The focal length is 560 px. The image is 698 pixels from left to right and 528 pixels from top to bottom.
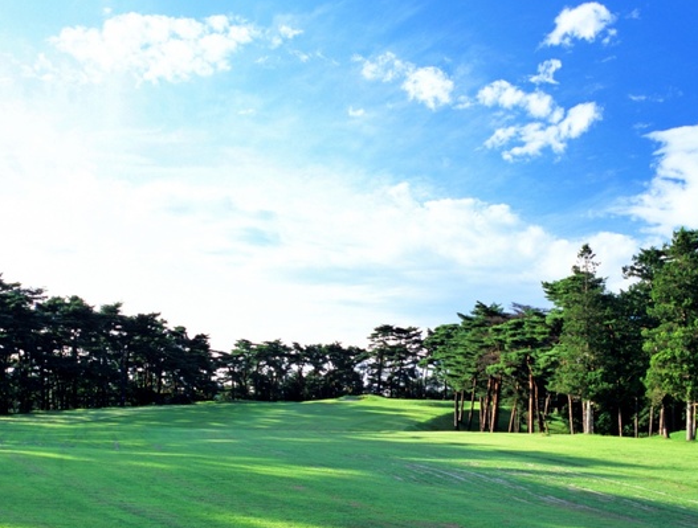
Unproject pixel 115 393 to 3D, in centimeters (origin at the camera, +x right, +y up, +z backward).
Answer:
(-2907, -1674, -7016)

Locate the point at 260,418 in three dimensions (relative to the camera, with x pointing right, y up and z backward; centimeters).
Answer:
(-715, -1285, -4472)

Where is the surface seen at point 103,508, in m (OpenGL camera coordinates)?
(-3.75, -3.80, -8.37)

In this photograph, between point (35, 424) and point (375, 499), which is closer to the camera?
point (375, 499)

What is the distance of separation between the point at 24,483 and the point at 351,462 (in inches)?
334

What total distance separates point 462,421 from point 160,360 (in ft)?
120

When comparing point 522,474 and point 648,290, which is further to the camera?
point 648,290

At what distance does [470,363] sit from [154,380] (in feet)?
150

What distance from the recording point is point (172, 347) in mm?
69882

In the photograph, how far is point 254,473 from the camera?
12576 mm

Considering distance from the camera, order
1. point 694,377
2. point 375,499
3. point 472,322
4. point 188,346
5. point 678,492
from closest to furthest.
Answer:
point 375,499, point 678,492, point 694,377, point 472,322, point 188,346

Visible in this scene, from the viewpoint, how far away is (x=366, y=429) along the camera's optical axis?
130 ft

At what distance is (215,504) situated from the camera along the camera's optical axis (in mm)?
8986

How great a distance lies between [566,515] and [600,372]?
28.0 meters

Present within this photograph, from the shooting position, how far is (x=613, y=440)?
87.1ft

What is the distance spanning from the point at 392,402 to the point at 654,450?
145 ft

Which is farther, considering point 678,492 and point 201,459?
point 201,459

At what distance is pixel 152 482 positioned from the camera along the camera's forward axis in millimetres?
10919

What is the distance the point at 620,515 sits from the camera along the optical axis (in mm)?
9674

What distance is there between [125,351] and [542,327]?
45.0 m

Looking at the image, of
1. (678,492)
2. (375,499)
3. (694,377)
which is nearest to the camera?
(375,499)

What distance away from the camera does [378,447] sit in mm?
20923

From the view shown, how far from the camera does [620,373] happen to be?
37.2 metres
